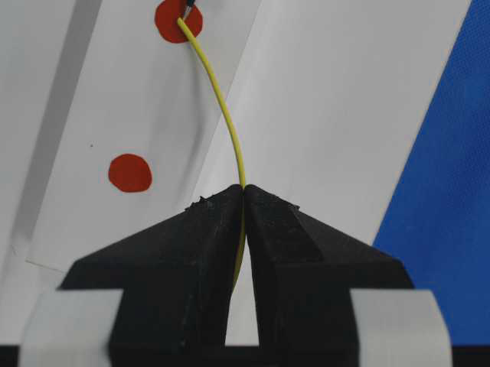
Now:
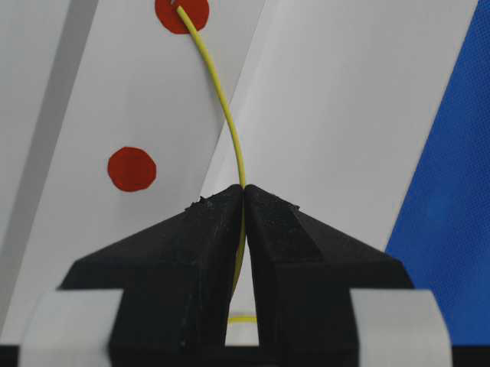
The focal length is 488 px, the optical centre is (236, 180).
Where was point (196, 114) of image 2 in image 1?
out of view
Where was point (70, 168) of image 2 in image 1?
[119, 17]
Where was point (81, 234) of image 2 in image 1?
[127, 85]
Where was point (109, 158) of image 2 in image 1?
[157, 8]
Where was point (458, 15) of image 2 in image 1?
out of view
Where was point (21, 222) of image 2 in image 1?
[67, 82]
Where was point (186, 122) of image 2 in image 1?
out of view
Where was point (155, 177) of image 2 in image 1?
[200, 29]
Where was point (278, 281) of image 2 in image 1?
on the gripper
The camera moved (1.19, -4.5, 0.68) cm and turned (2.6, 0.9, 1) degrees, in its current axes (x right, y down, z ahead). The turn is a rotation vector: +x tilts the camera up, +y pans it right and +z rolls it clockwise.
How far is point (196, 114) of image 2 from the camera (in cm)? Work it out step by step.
In image 1: out of view, so can't triangulate
Depth by eye ≈ 16.9 cm
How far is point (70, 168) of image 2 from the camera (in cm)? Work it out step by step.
In image 1: (119, 17)
Lens distortion: small
Corrected for the turn = (119, 17) rotated by (-2.6, -0.9, -1) degrees = (110, 43)
Shift in y = 43 - 168 = -125 px
Pixels from centre = 43 - 180 = -137 px
Depth = (focal length · move down - pixels from centre · move ahead) / shift = (488 · (-4.5) - (-137) · 0.68) / (-125) = (-2196 - (-93.16)) / (-125) = -2102.84 / (-125) = 16.8 cm
